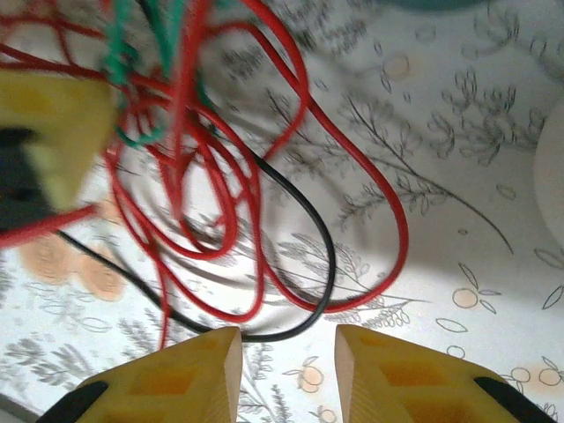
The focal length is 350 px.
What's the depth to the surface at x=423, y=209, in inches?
5.0 in.
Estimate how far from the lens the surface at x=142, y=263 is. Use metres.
0.172 m.
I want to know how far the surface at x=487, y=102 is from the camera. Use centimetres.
11.6 cm.
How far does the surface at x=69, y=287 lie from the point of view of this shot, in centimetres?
19.1 cm.
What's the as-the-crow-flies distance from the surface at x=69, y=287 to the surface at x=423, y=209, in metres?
0.188 m.
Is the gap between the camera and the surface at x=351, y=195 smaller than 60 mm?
No.
